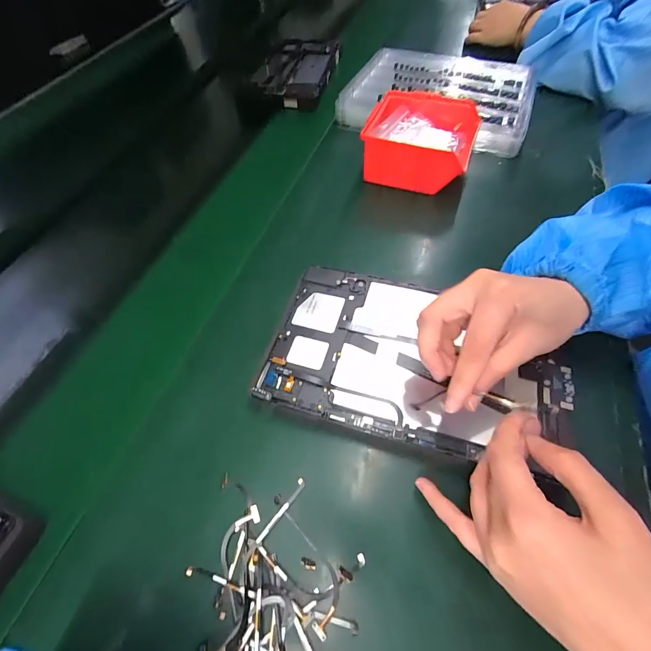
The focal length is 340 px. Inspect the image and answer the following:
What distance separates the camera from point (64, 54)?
2.644 ft

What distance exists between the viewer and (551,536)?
0.158 metres

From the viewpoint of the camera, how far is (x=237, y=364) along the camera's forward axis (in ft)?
1.143

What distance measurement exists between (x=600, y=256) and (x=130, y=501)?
0.396m

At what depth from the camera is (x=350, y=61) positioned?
1071mm

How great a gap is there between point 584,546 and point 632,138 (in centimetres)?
77.8

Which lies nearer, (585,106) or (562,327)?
(562,327)

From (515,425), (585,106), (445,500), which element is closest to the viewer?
(515,425)

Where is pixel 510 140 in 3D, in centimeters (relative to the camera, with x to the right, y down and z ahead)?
(25.9, -25.9, 48.0)

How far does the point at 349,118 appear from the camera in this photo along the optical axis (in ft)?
1.788

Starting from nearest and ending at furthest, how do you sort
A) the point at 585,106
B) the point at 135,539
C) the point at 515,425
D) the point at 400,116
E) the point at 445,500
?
1. the point at 515,425
2. the point at 445,500
3. the point at 135,539
4. the point at 400,116
5. the point at 585,106

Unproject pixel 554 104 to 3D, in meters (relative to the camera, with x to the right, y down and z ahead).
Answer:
(0.391, -0.378, 0.585)

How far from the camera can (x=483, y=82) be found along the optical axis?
0.569 m

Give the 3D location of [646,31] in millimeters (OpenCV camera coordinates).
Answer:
(456, -417, 487)

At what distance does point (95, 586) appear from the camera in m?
0.243

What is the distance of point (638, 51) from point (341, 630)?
0.791 m

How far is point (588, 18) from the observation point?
53.9 cm

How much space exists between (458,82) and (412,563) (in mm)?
675

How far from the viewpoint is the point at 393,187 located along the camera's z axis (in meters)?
0.468

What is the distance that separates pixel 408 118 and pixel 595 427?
43.5cm

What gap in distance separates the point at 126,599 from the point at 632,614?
0.290 m

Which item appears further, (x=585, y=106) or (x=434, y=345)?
(x=585, y=106)

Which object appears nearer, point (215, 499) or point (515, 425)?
point (515, 425)
